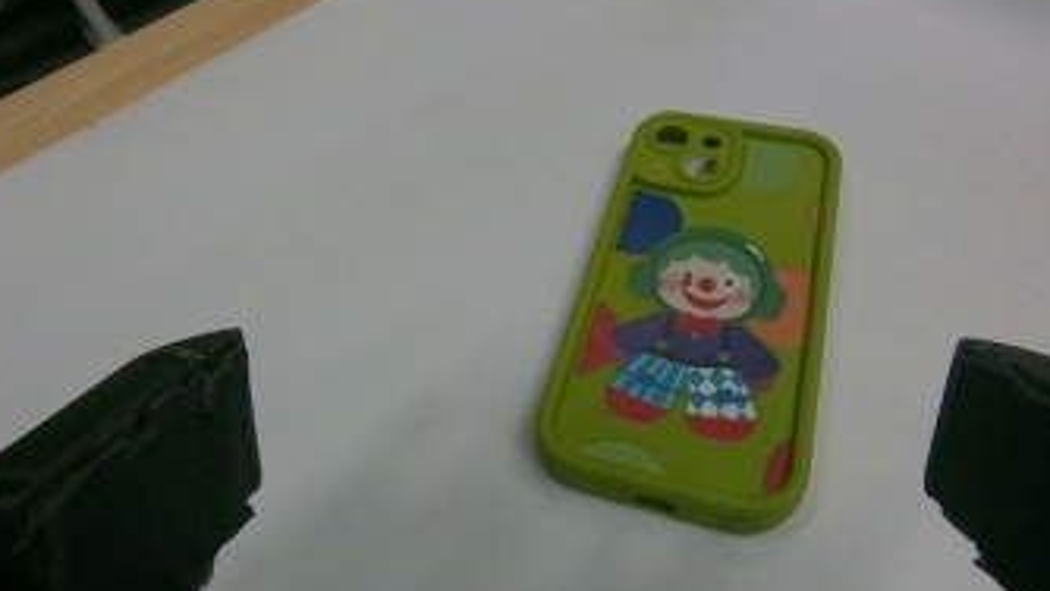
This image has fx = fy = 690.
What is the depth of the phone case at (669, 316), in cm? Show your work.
True span ≈ 7.4 cm
Edges: (577, 303), (822, 338)
Apparent span = √((822 − 577)² + (338 − 303)²) = 247 px
Depth = focal length × true span / apparent span = 690 × 7.4 / 247 = 20.7 cm
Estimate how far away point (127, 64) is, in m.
0.365
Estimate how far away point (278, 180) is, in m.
0.278
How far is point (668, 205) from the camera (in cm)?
23.6
